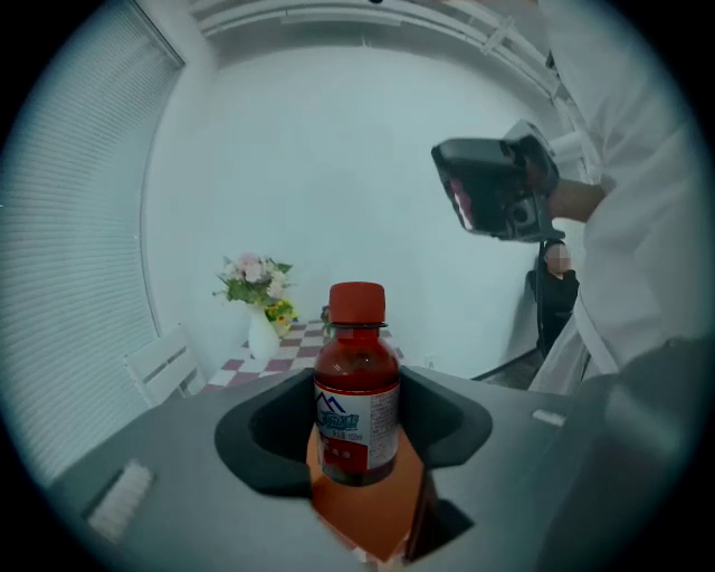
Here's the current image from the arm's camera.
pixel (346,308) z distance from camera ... 101 millimeters
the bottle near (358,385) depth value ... 90 millimeters
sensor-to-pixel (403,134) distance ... 716 millimeters
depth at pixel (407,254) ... 820 millimeters
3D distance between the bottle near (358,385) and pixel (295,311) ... 775 millimeters
